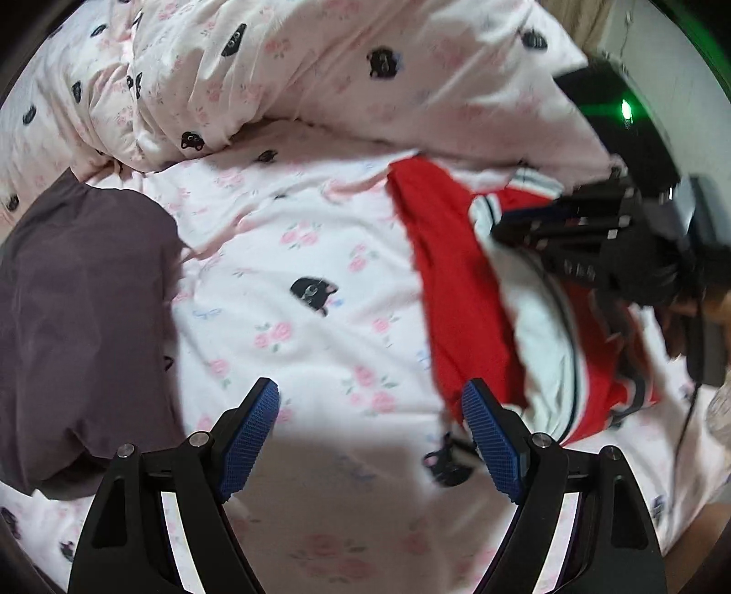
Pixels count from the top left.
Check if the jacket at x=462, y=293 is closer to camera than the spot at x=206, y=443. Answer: no
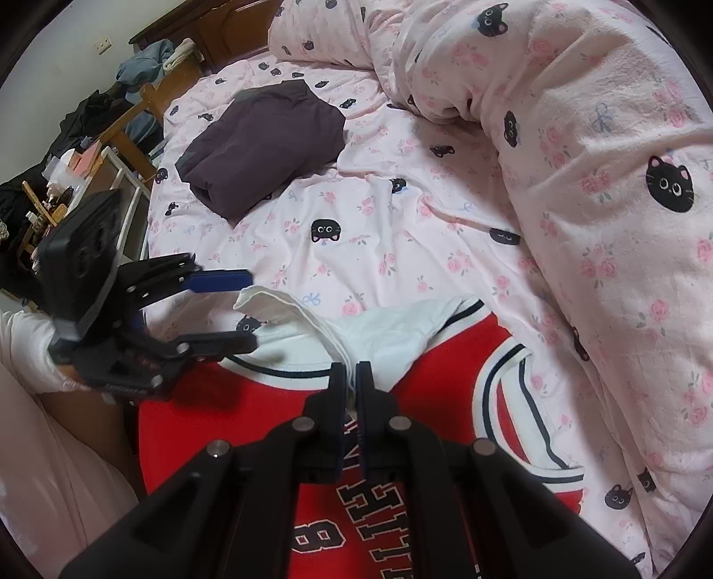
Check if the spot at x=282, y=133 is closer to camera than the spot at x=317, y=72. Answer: yes
